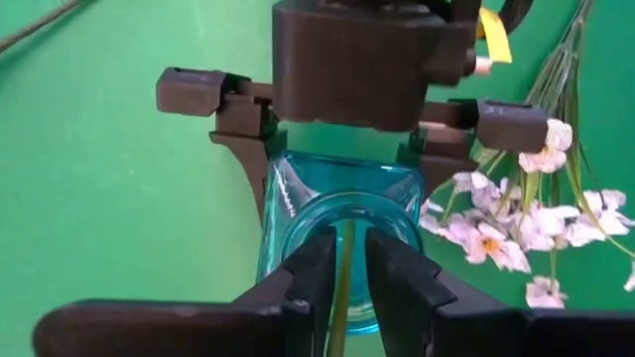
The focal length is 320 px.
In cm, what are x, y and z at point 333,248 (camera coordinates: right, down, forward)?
(0.4, 1.9, 9.2)

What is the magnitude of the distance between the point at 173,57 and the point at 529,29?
29.3 centimetres

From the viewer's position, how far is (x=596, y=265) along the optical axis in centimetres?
27.5

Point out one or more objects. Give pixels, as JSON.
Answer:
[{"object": "thin green stem", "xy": [343, 283]}]

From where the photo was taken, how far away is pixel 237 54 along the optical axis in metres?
0.25

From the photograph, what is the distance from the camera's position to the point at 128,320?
0.04 meters

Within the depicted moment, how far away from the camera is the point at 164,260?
0.787ft

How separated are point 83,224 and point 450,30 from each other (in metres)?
0.27

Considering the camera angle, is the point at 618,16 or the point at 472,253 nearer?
the point at 472,253

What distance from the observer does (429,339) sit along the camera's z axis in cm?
5.7

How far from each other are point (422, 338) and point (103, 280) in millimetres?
255

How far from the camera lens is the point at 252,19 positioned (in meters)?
0.25

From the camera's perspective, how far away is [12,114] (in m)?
0.23

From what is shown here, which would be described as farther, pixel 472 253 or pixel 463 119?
pixel 472 253

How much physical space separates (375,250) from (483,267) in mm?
220

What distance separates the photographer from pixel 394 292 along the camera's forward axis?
74 millimetres

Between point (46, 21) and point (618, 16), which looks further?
point (618, 16)

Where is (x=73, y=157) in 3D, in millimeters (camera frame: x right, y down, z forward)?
(-182, -18, 234)
